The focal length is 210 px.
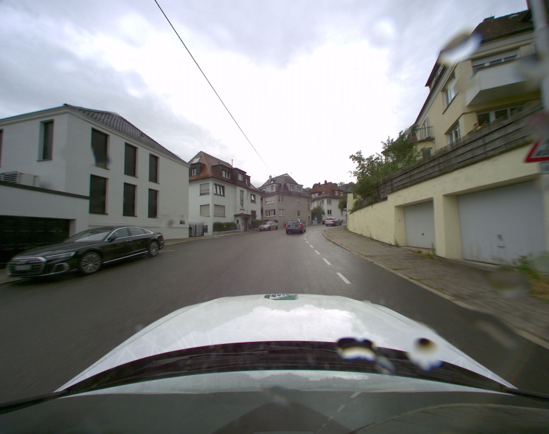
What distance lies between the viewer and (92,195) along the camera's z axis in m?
12.4

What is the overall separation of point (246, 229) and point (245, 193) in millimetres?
6086

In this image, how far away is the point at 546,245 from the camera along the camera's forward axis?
167 inches

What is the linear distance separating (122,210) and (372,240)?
16423 millimetres

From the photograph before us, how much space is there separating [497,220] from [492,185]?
97cm

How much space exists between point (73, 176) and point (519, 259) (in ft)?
61.9

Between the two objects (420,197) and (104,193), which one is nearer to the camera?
(420,197)

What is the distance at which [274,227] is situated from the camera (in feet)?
108

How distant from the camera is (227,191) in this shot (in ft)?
103

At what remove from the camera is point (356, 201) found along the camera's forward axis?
18.1 meters

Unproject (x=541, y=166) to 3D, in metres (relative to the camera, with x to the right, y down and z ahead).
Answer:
(4.88, -0.91, 3.81)

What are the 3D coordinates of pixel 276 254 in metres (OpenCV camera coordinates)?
(-0.07, 1.59, 8.46)

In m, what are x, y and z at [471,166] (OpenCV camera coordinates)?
(5.64, -1.42, 6.01)

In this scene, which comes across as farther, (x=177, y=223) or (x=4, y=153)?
(x=177, y=223)

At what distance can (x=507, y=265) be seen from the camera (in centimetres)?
444

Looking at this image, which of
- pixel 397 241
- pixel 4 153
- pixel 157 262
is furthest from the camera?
pixel 4 153

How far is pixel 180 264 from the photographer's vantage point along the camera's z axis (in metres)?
7.30

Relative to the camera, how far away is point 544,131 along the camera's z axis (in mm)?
3803

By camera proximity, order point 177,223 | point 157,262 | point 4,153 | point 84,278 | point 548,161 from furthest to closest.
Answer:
point 177,223 → point 4,153 → point 157,262 → point 84,278 → point 548,161

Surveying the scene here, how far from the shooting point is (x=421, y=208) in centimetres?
880

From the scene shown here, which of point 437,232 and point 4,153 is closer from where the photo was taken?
point 437,232

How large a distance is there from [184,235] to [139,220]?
513 centimetres

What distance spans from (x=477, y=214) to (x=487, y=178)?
4.27 feet
